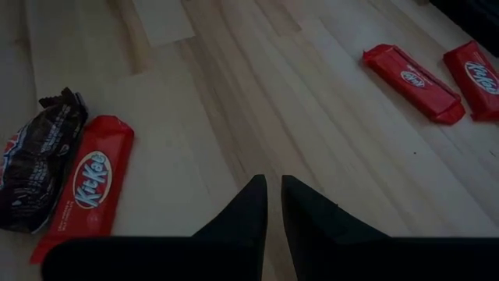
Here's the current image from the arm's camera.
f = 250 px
### If the photo were cut vertically halfway between the dark brown candy bar at (x=39, y=148) and the red candy bar at (x=423, y=90), would the dark brown candy bar at (x=39, y=148) be on the left or right piece?
[A] left [B] right
A

### To widen the gap between the dark brown candy bar at (x=39, y=148) and the red candy bar at (x=423, y=90) by moving only the dark brown candy bar at (x=39, y=148), should it be shoved left or right in the image?
[A] left [B] right
A

### If this photo were rotated 180 degrees, which would then sit nearer the top edge, the dark brown candy bar at (x=39, y=148) or the red candy bar at (x=423, y=90)?
[A] the red candy bar [B] the dark brown candy bar
B

